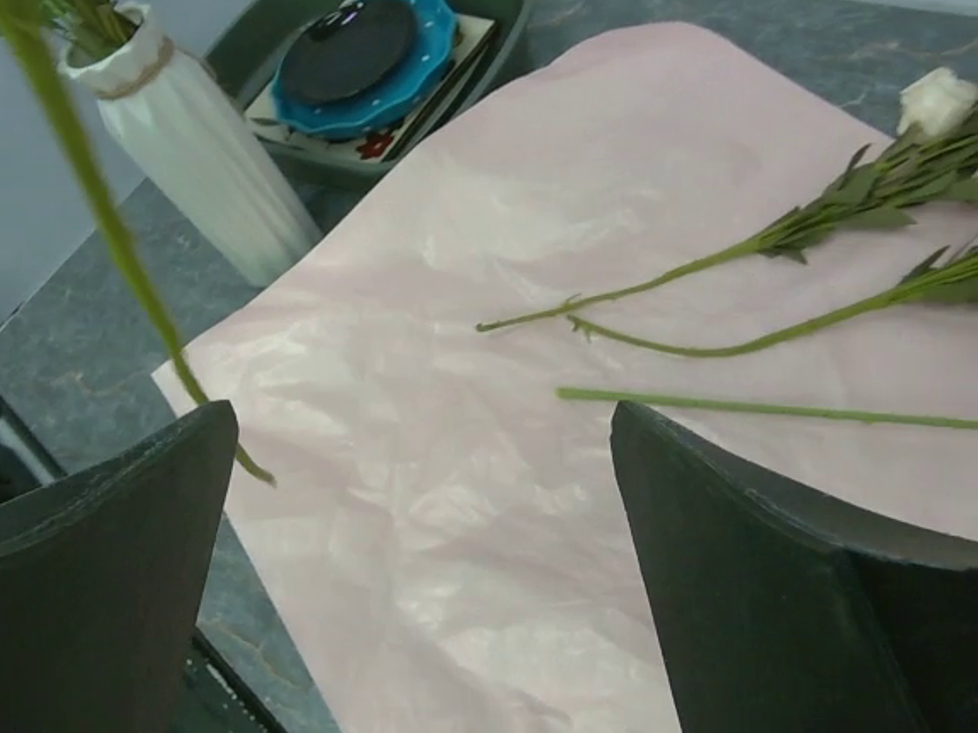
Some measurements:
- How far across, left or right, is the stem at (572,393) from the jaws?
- That's 10.0 centimeters to the right.
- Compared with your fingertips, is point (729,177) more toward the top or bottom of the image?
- Point (729,177) is nearer the top of the image than the fingertips.
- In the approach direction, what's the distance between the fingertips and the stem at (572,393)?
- Approx. 17.8 centimeters.
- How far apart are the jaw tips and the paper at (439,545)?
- About 30.6 centimeters from the paper at (439,545).
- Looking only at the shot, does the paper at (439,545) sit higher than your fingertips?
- No.
